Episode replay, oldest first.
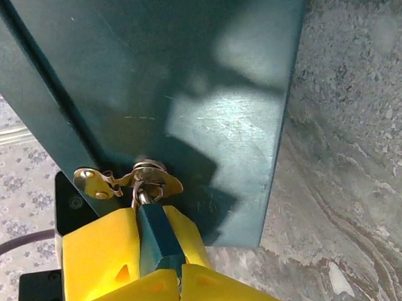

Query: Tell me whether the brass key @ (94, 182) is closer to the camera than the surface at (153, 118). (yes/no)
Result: no
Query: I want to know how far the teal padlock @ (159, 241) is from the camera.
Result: 3.8 inches
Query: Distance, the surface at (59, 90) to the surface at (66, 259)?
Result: 2.5 inches
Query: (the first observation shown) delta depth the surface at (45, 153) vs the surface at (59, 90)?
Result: 28.7 inches
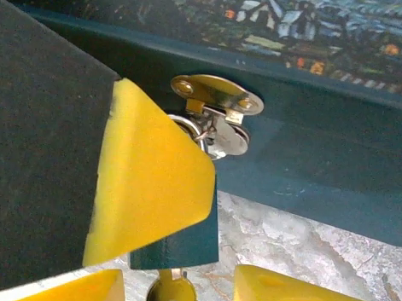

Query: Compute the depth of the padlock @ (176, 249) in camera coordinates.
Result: 3.4 inches
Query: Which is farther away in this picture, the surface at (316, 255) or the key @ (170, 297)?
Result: the surface at (316, 255)
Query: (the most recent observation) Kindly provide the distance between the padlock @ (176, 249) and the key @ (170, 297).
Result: 0.7 inches
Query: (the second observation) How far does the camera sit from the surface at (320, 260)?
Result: 7.0 inches
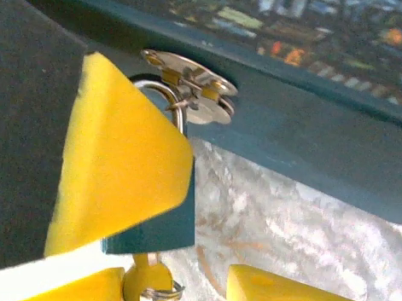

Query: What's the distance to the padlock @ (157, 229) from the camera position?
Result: 3.3 inches
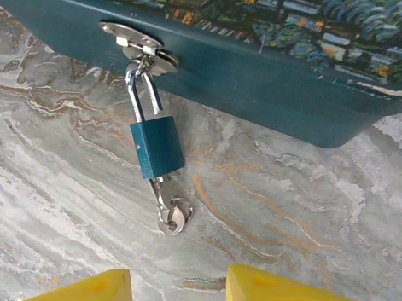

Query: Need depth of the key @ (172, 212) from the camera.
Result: 6.2 inches
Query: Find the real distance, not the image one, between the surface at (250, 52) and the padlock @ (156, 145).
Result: 2.6 inches
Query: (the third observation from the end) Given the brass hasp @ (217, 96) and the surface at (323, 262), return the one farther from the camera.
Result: the surface at (323, 262)
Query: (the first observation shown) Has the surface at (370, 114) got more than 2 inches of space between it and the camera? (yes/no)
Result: yes
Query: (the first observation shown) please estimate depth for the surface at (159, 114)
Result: 3.5 inches
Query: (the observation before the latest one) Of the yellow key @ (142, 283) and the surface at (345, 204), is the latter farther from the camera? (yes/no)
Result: yes
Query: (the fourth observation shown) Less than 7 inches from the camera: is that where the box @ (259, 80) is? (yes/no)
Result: yes
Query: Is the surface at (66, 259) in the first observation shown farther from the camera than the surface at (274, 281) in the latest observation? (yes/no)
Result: yes
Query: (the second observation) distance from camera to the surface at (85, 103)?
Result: 2.3 inches
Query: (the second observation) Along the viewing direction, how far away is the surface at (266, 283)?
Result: 3.2 inches
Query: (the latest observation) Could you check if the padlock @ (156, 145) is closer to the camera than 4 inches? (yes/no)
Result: no
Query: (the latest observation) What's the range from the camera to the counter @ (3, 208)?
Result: 6.6 inches
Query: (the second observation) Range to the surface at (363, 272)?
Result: 7.0 inches
